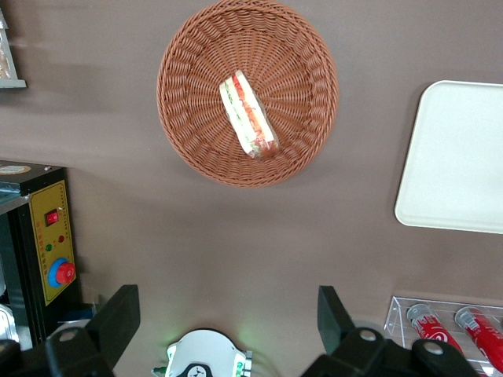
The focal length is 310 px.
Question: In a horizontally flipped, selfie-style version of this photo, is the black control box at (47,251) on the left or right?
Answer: right

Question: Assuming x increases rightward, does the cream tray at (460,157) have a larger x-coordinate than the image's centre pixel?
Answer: yes

